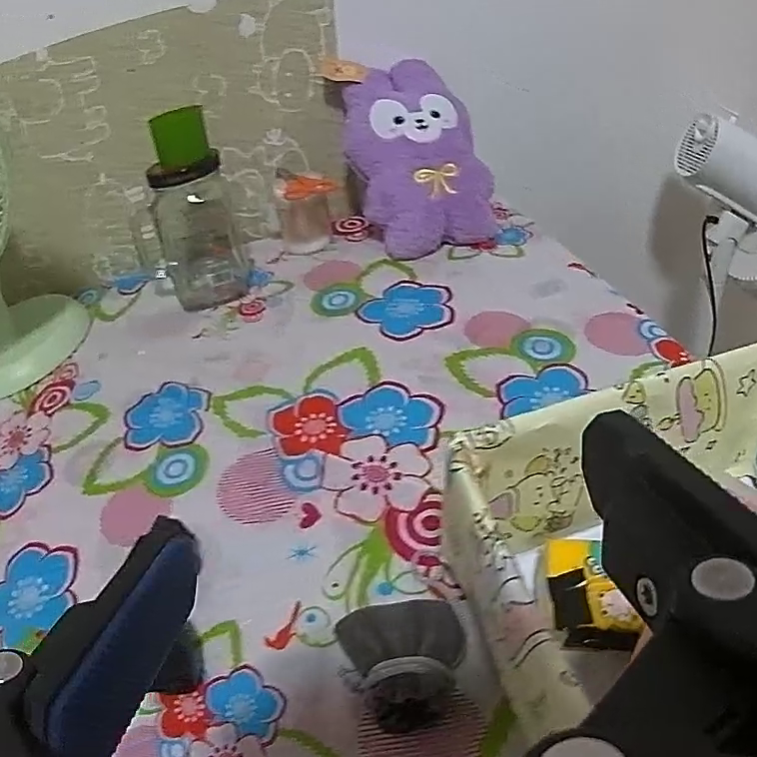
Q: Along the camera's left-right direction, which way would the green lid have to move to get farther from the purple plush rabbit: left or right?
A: left
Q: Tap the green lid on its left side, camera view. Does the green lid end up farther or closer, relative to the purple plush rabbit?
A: closer
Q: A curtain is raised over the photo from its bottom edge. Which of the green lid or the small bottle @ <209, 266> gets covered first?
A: the small bottle
